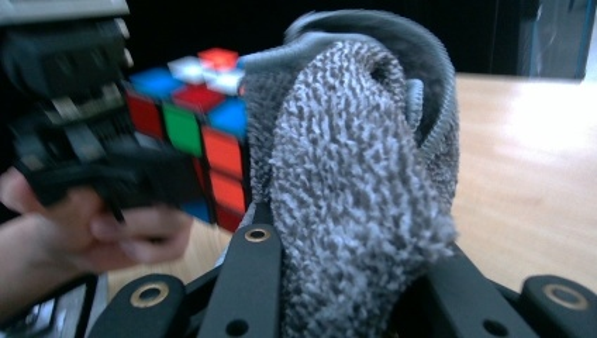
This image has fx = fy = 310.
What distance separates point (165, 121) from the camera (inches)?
4.2 inches
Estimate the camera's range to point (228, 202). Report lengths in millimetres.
115 millimetres
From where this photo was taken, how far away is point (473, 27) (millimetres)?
1206 millimetres
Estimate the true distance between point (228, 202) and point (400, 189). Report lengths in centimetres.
6.9 centimetres
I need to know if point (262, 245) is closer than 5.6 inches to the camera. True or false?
true
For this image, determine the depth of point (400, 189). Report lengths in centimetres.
6.5 centimetres
